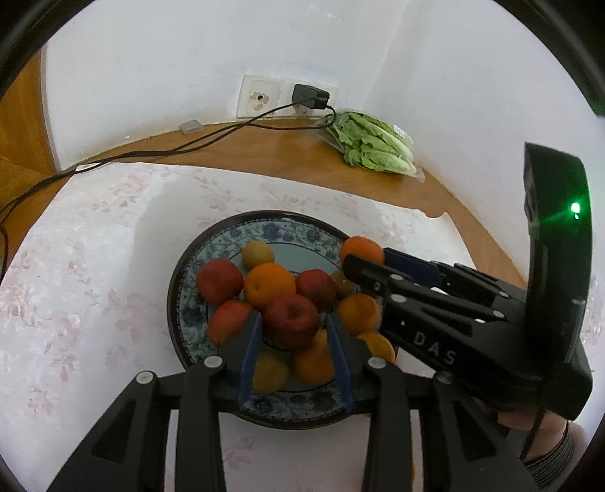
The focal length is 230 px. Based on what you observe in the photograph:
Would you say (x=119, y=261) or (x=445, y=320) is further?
(x=119, y=261)

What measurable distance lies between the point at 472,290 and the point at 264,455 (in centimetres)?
17.1

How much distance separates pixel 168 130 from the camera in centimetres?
30.5

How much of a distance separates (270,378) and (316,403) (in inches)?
1.53

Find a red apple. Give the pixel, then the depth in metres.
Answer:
(291, 322), 0.108 metres

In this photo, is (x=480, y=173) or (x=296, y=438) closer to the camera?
(x=296, y=438)

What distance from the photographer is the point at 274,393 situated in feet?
0.42

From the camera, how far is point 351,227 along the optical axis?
0.858ft

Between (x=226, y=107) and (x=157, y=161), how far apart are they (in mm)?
181

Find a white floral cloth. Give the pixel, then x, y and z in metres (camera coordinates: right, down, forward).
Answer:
(95, 265), at (-0.165, 0.005, 0.143)

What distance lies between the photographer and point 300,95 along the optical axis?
38.6 cm

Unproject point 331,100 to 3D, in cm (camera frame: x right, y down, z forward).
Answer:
(9.7, -40.0, 48.1)

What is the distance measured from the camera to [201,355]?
0.416 feet

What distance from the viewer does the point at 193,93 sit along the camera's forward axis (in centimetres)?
28.3

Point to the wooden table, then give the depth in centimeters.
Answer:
[303, 151], 35.9 centimeters

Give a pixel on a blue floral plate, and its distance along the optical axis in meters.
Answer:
[227, 242], 0.185 meters

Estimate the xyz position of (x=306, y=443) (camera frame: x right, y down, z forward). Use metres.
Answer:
(0.009, 0.119, 0.117)

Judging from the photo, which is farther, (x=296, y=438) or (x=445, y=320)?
(x=296, y=438)

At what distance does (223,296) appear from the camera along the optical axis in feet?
0.46

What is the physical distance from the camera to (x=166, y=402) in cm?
6.3

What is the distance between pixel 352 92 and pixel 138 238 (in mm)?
619
